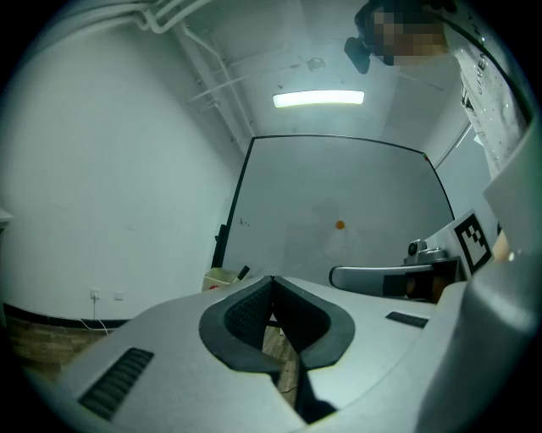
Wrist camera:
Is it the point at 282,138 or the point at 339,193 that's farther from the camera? point at 282,138
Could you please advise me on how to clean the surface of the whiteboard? Wipe gently with a soft, dry eraser.
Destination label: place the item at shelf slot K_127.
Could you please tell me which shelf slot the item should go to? The item should go to shelf slot K_127.
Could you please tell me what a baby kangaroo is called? A joey.
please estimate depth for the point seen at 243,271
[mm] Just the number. 342
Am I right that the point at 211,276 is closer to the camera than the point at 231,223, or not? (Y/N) Y
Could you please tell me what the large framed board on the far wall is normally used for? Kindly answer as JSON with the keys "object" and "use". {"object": "whiteboard", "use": "writing and drawing with erasable markers"}
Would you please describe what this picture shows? A wide-angle view from a gripper with black-padded jaws looks across a room with white walls, a large whiteboard, a bright ceiling light and a person partly visible at the upper right.
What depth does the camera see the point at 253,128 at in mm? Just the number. 2298
